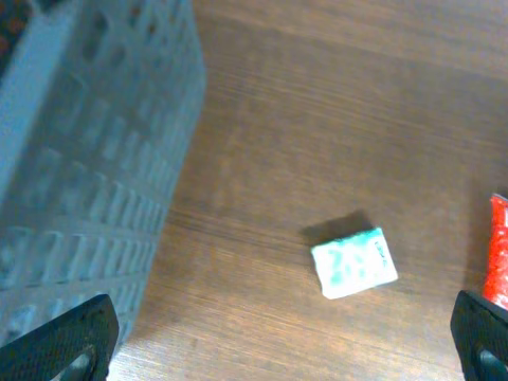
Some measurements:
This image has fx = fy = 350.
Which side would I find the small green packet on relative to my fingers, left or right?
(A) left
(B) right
B
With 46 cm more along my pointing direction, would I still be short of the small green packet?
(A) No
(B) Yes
A
